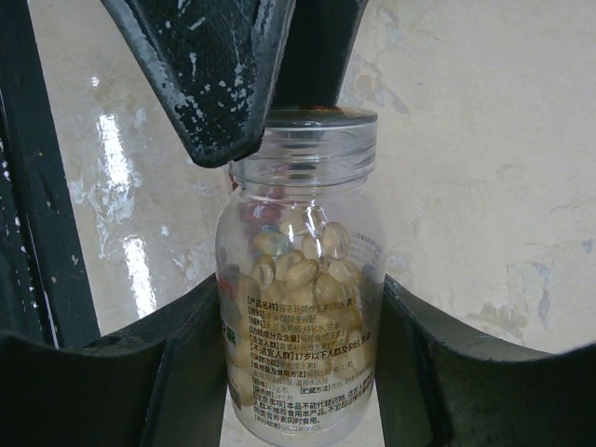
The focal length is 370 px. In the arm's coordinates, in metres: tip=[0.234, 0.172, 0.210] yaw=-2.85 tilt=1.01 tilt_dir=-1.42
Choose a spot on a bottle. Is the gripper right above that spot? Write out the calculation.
Bottle: at (301, 239)
Spot straight below the gripper: (301, 273)
Error right in the image ≈ -0.013 m
Error up in the image ≈ 0.008 m
Image right, in the arm's axes = (cos(yaw), sin(yaw)) = (cos(-2.85), sin(-2.85)) = (-0.958, -0.287)
Image up, in the arm's axes = (-sin(yaw), cos(yaw)) = (0.287, -0.958)
Move = error right × image right + error up × image up = -0.013 × (-0.958, -0.287) + 0.008 × (0.287, -0.958) = (0.015, -0.004) m
New position = tip + move = (0.234, 0.172) + (0.015, -0.004) = (0.249, 0.168) m
Distance to move = √(0.015² + (-0.004)²) = 0.016 m
Lined up (within 0.02 m)? 0.016 < 0.02, so yes
